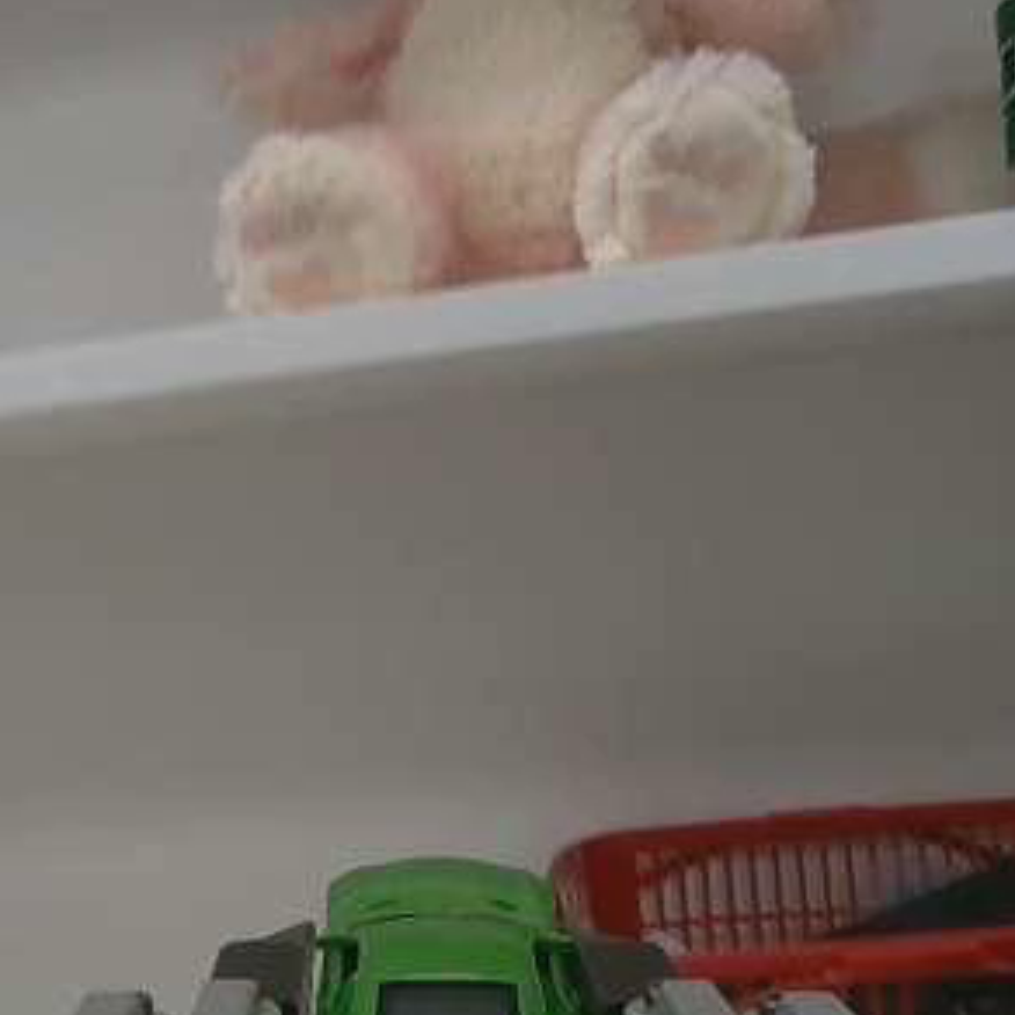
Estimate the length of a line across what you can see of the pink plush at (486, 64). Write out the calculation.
True size ≈ 21.6 cm
Edge pixels: (238, 64), (815, 64)
Size in the image = 815 − 238 = 577 px
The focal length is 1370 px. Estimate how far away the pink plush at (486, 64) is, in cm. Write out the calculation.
Distance = focal length × true size / size in the image = 1370 × 21.6 / 577 = 51.3 cm
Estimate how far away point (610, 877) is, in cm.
63.1
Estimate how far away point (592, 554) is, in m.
0.637
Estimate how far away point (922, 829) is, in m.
0.618
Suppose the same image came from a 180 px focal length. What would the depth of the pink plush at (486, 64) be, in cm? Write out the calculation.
Distance = focal length × true size / size in the image = 180 × 21.6 / 577 = 6.7 cm
